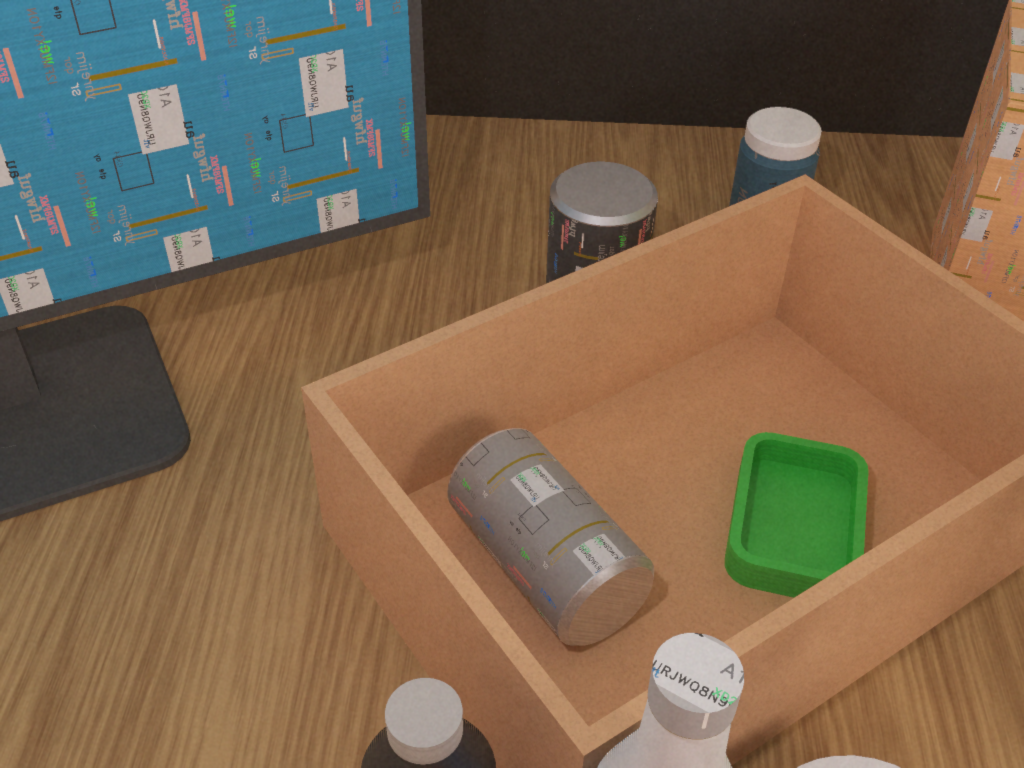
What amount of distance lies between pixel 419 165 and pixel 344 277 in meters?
0.14

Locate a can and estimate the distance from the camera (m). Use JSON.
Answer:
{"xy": [550, 536], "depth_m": 0.625}

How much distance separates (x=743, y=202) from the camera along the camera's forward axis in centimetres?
75.8

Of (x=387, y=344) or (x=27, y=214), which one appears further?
(x=387, y=344)

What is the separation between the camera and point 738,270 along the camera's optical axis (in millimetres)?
789

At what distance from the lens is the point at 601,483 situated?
0.74m

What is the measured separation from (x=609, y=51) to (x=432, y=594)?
600mm

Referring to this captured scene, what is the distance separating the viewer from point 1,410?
0.77m

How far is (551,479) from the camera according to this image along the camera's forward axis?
0.65m

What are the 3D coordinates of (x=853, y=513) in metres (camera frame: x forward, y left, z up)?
(0.699, -0.208, -0.079)

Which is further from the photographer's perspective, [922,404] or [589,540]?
[922,404]

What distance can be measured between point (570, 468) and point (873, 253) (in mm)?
241

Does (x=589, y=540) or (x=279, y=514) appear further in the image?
(x=279, y=514)

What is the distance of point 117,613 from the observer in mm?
663

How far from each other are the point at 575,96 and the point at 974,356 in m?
0.47

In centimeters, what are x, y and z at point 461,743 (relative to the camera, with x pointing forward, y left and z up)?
(45.7, 2.0, -14.3)

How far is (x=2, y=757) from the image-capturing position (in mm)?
599

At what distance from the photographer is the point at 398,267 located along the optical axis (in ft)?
2.94
